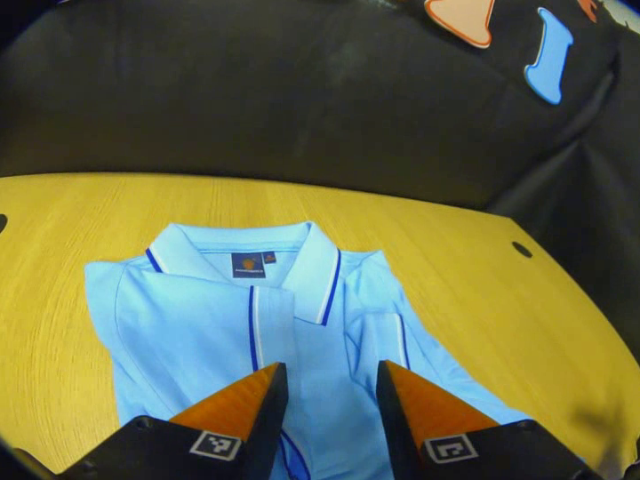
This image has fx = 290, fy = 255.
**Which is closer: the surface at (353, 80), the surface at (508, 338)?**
the surface at (508, 338)

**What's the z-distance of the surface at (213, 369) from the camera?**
5.9 inches

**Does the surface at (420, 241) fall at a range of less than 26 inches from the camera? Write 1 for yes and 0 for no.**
1

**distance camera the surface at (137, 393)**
4.7 inches

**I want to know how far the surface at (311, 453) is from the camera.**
4.5 inches

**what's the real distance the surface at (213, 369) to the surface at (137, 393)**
2.2 inches

